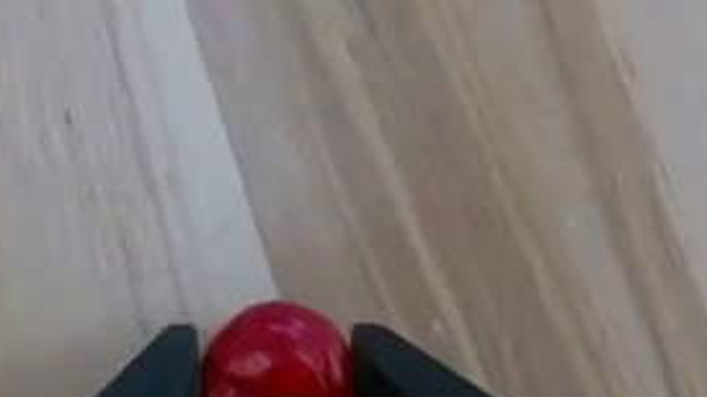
<question>What distance separates pixel (630, 308) from the camera? No need to be exact.</question>
<answer>Maybe 11 centimetres.</answer>
<question>Taking depth into account, what's the distance between pixel (140, 153) and pixel (659, 279)? No need to be exact.</question>
<answer>Best guess: 7 centimetres.</answer>
<question>the depth at pixel (1, 380)? No need to be exact.</question>
<answer>Its depth is about 11 centimetres.</answer>
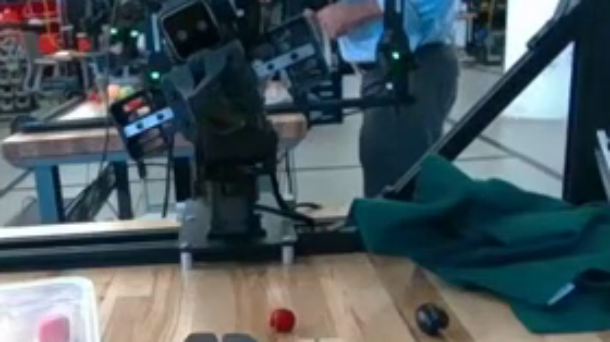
<question>What distance separates pixel (288, 38) from the camera? No need to be exact.</question>
<answer>Maybe 64 centimetres.</answer>
<question>Taking depth into account, what's the distance between pixel (16, 75) and pixel (66, 129)? No need to be exact.</question>
<answer>Best guess: 372 centimetres.</answer>
<question>the depth at pixel (242, 227)? No need to be exact.</question>
<answer>Its depth is about 76 centimetres.</answer>
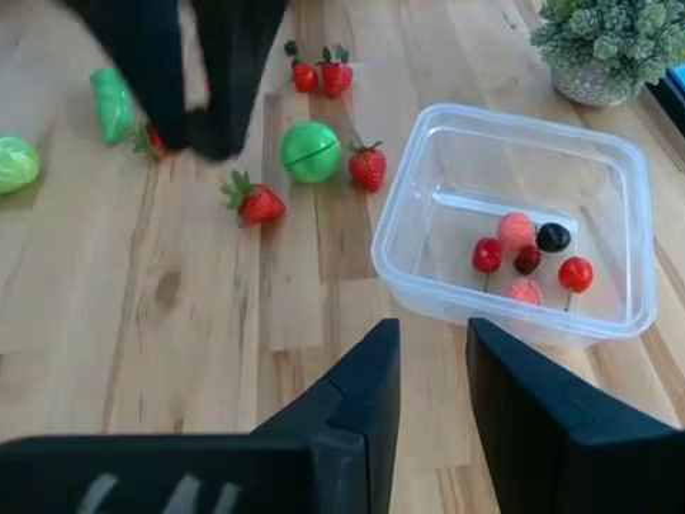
<question>What distance separates pixel (177, 409) from the camera? No need to be exact.</question>
<answer>Maybe 30 centimetres.</answer>
<question>Taking depth into account, what's the distance between pixel (214, 317) and pixel (396, 290)? No need to be exact.</question>
<answer>Best guess: 13 centimetres.</answer>
<question>the depth at pixel (324, 253)? No need to be exact.</question>
<answer>Its depth is about 36 centimetres.</answer>
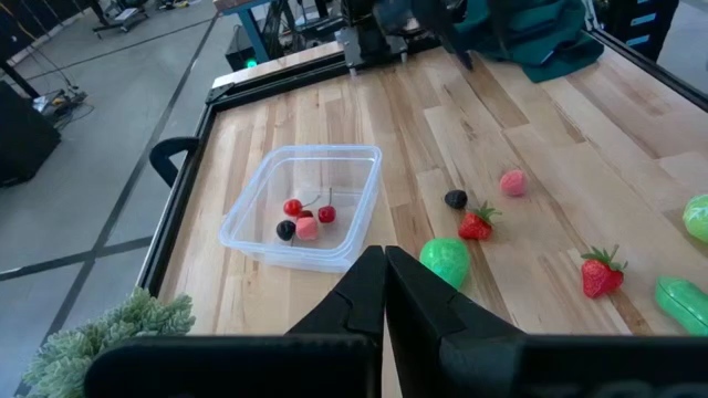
<question>What distance separates pixel (570, 66) from the camera? No need to be exact.</question>
<answer>Maybe 57 centimetres.</answer>
<question>Taking depth into account, what's the distance between pixel (215, 96) and pixel (20, 177)? No need to be exact.</question>
<answer>Best guess: 293 centimetres.</answer>
<question>the depth at pixel (354, 119)? No need to be exact.</question>
<answer>Its depth is about 63 centimetres.</answer>
